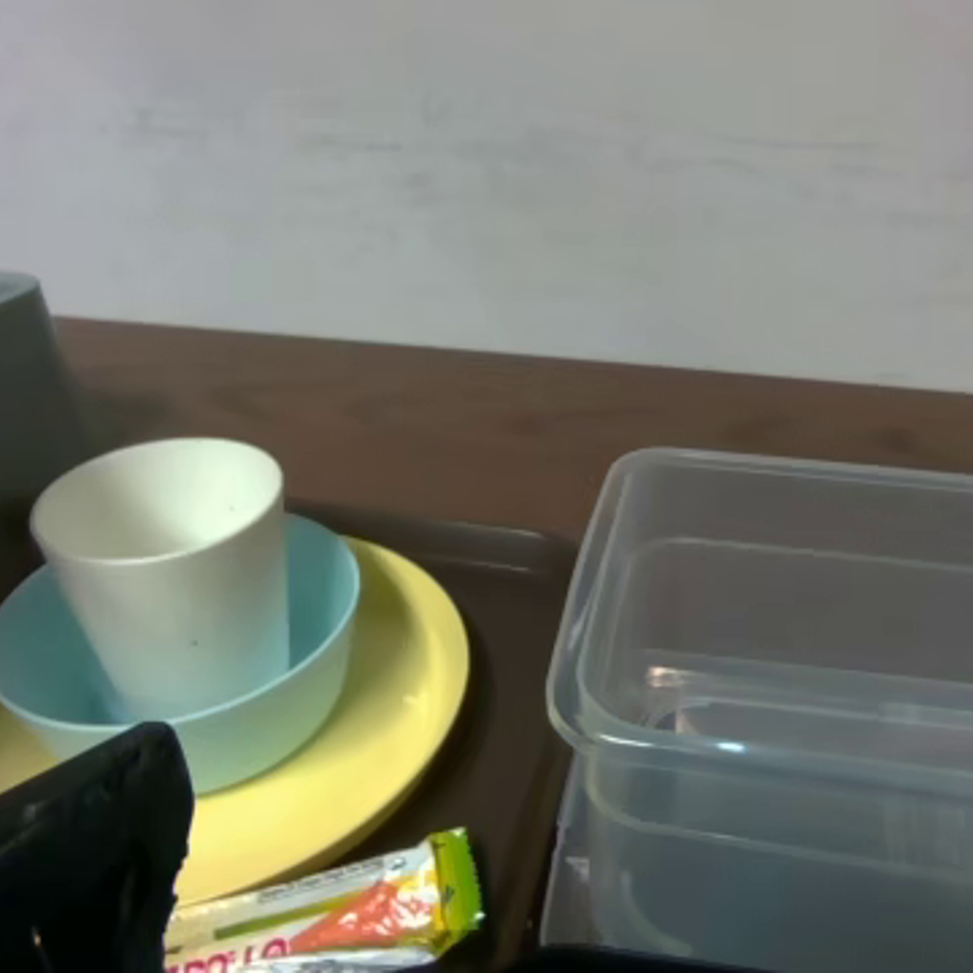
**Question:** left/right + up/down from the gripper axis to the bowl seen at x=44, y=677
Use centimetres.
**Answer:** 18.8 centimetres to the left, then 10.6 centimetres down

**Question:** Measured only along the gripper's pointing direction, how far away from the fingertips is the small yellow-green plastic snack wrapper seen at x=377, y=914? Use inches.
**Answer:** Around 3.8 inches

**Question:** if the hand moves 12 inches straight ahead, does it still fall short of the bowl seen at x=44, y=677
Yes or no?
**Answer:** No

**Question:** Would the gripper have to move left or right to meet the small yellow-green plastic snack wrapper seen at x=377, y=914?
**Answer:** Left

